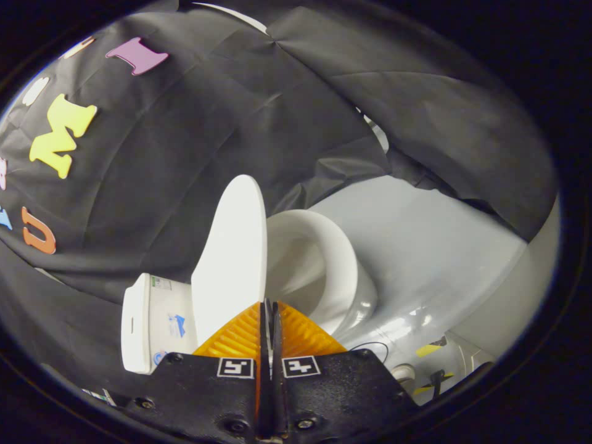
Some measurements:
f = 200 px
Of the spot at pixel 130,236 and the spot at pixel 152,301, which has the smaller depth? Pretty sure it's the spot at pixel 152,301.
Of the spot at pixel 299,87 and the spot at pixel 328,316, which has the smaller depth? Pretty sure it's the spot at pixel 328,316.
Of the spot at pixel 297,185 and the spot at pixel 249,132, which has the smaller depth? Pretty sure it's the spot at pixel 249,132.
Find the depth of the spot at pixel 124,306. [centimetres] Roughly 40.7 centimeters from the viewpoint.
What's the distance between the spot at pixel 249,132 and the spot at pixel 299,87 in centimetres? Estimated: 31.3 centimeters.
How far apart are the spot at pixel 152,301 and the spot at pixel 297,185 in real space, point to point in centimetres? Straight line: 87.9 centimeters.
